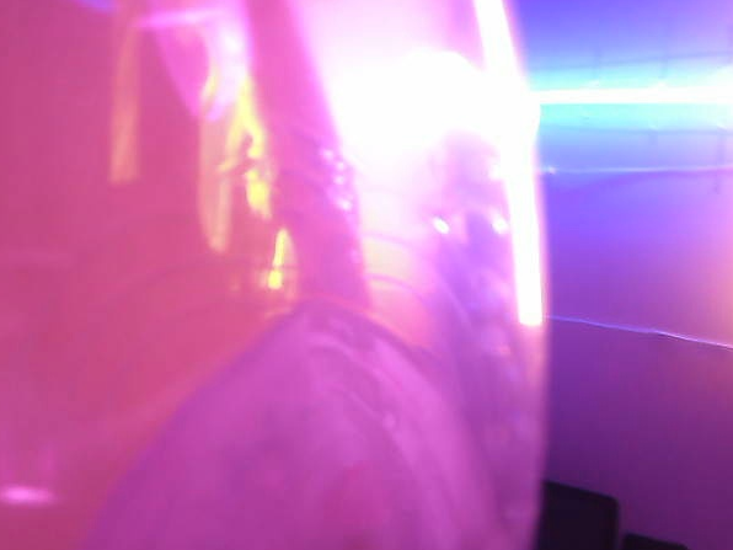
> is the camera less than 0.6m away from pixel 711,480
Nope.
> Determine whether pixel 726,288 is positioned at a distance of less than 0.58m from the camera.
Nope.
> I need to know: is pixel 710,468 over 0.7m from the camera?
Yep.
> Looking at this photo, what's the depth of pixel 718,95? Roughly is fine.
Relative to the camera, pixel 718,95 sits at a depth of 1.4m.
